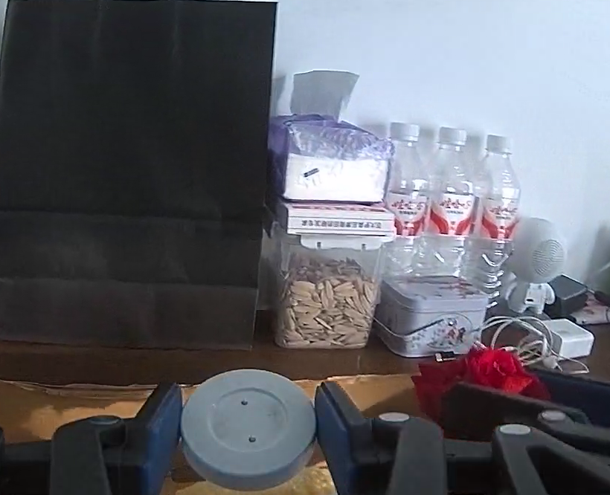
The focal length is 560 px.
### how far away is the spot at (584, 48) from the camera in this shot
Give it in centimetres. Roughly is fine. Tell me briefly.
Looks like 65 centimetres.

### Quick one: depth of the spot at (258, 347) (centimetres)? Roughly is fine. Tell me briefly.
Estimated at 53 centimetres.

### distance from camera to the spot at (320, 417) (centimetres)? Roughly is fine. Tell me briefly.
That's 13 centimetres.

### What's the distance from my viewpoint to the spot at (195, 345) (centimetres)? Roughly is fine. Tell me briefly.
It's 52 centimetres away.

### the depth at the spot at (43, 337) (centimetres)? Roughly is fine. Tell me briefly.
Its depth is about 49 centimetres.

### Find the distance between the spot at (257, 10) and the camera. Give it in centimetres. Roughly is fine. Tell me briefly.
45 centimetres.

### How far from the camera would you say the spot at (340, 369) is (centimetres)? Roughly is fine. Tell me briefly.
51 centimetres.

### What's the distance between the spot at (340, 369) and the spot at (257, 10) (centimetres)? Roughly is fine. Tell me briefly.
~33 centimetres

